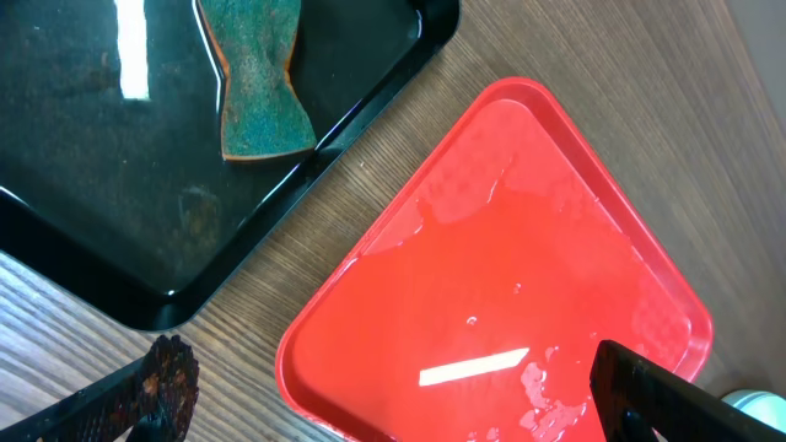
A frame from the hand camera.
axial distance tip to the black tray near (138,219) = 138 millimetres
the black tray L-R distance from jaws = left by 150 millimetres
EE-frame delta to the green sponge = left by 75 millimetres / up by 74 millimetres / forward by 164 millimetres
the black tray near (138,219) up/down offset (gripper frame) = down by 28 millimetres
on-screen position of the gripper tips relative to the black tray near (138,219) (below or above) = below
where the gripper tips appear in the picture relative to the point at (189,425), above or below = above
